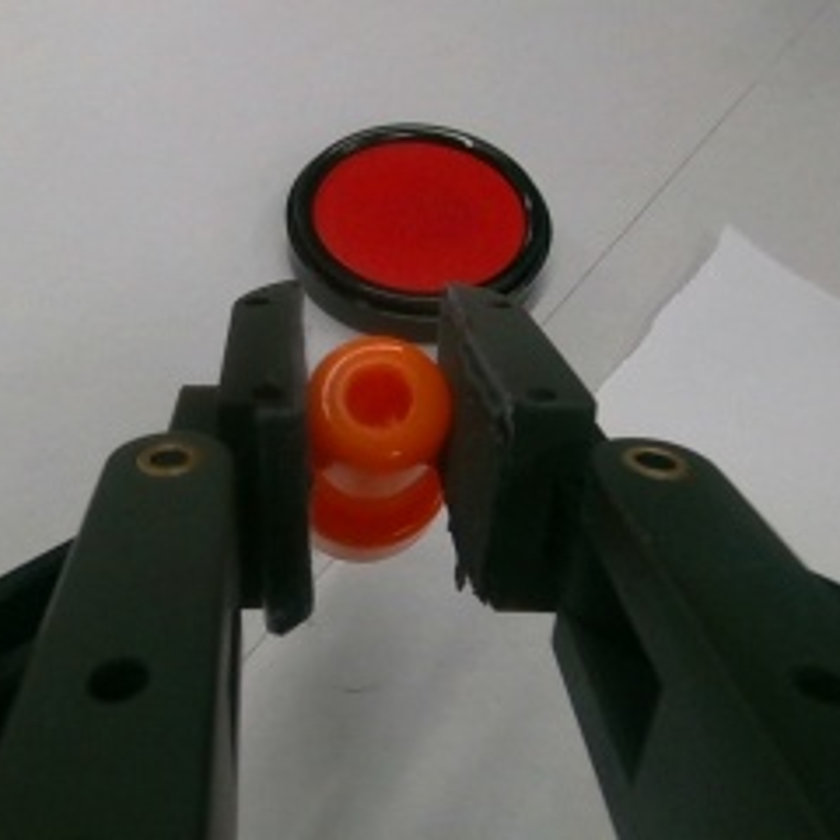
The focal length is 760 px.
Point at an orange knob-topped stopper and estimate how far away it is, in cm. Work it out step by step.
Pixel: (376, 386)
Edge pixels: (379, 337), (379, 558)
Size in pixels = 558 − 337 = 221 px
Real size ≈ 3.2 cm
Distance = focal length × real size ÷ size in pixels = 760 × 3.2 ÷ 221 = 11.0 cm
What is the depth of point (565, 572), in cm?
8.6
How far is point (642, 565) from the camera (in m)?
0.067
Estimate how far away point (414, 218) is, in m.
0.197
